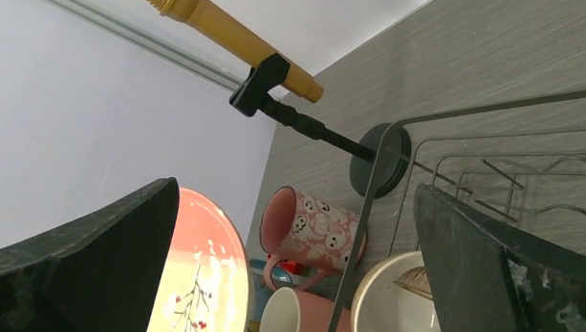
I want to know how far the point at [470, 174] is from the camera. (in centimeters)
44.5 cm

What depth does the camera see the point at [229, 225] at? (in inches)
14.3 in

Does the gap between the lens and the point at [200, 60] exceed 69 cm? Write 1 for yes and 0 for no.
1

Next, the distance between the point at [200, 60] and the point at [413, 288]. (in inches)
31.9 in

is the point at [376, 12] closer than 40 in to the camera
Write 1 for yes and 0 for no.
1

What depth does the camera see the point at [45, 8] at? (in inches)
32.3 in

